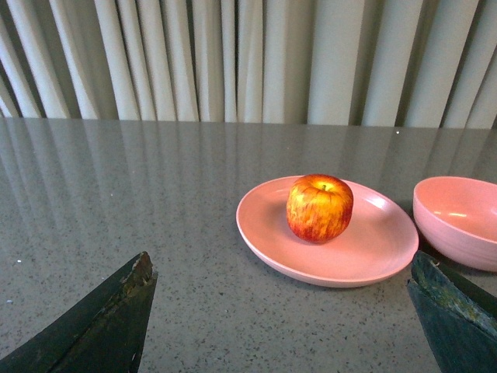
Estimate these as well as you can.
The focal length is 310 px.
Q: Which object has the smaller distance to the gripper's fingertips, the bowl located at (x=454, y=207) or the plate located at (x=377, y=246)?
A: The plate
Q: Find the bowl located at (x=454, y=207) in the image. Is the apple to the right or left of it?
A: Left
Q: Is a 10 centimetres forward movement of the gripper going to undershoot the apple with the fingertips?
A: Yes
